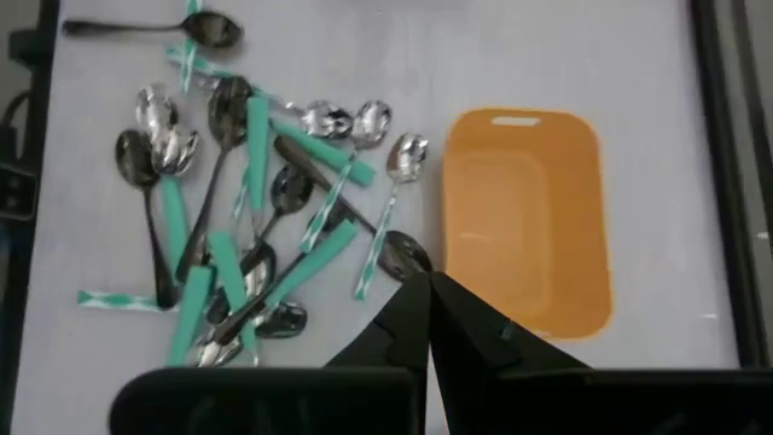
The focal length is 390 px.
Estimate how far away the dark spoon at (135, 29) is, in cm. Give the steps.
Physical size ≈ 17.5 cm
Edges: (62, 29), (242, 29)
Apparent size = 242 - 62 = 180 px
Depth = focal length · physical size / apparent size = 390 · 17.5 / 180 = 37.9 cm
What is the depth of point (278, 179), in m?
0.384
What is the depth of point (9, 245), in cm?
35.3
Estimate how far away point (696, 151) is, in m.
0.461
